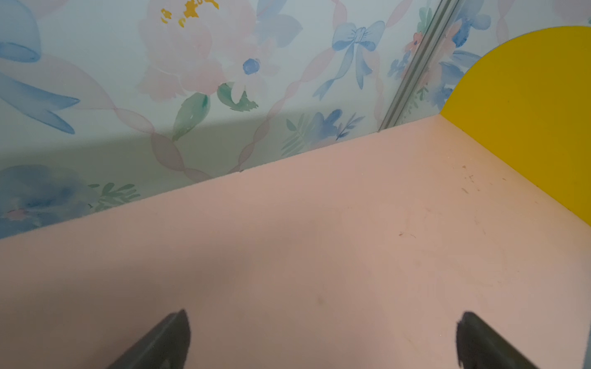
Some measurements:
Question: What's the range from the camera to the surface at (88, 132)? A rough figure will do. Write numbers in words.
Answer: Sixteen inches

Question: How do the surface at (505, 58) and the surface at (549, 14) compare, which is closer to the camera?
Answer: The surface at (505, 58)

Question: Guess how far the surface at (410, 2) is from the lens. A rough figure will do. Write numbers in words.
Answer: Twenty-two inches

